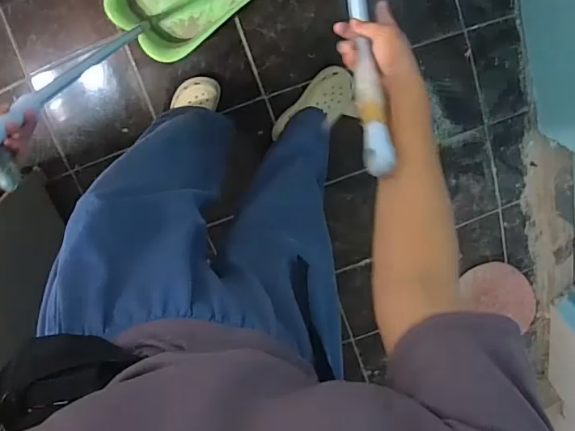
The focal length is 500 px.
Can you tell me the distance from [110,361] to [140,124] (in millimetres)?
1025

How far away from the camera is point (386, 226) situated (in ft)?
1.550

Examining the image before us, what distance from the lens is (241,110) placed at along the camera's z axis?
1319mm

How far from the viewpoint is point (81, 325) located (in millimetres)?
464

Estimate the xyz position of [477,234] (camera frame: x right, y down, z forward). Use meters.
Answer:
(0.629, 0.074, 1.577)

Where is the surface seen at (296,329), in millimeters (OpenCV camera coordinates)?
(10, 127, 545)

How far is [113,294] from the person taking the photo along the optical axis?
1.594ft

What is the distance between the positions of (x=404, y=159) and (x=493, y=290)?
4.623 feet

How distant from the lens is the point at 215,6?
3.681 feet

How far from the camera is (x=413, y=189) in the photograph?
1.552 feet

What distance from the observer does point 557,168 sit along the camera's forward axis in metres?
1.445

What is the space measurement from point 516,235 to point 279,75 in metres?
0.983

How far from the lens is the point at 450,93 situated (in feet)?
4.467

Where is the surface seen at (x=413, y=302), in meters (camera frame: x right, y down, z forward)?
(0.110, 0.077, 0.424)

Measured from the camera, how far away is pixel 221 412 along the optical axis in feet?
0.921
